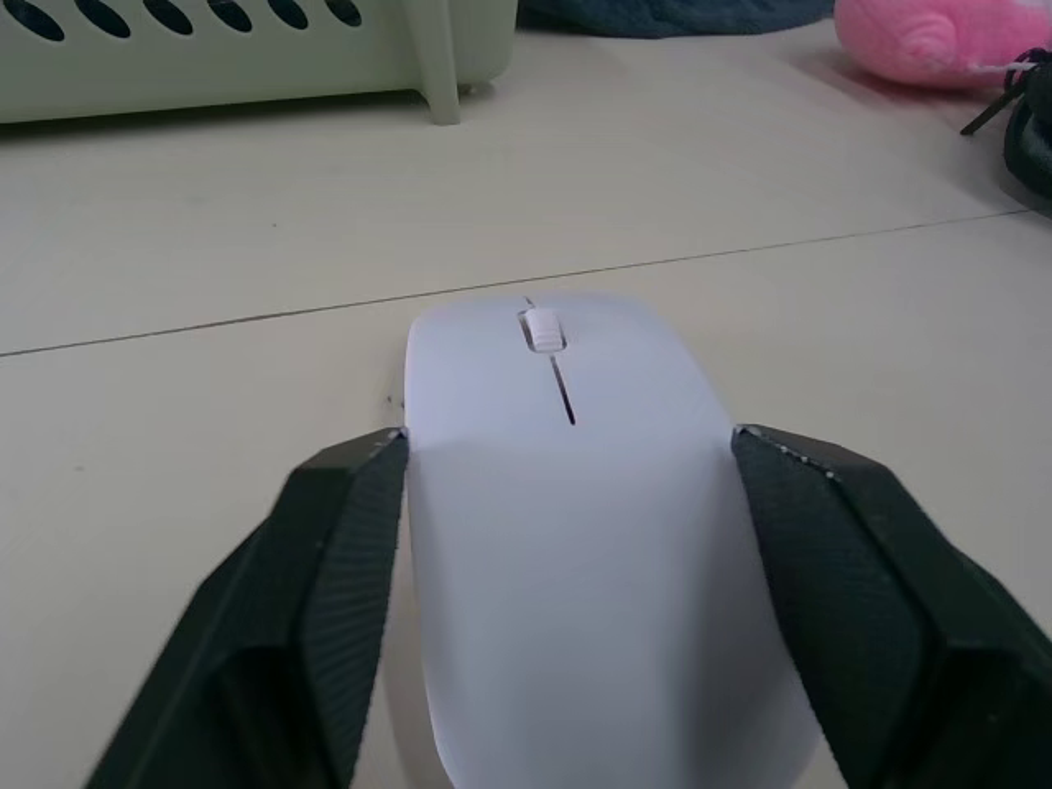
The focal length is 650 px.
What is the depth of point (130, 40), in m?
0.200
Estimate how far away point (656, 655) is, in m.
0.078
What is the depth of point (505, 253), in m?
0.194
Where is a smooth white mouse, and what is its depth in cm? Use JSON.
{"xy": [604, 653], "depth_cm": 7.8}
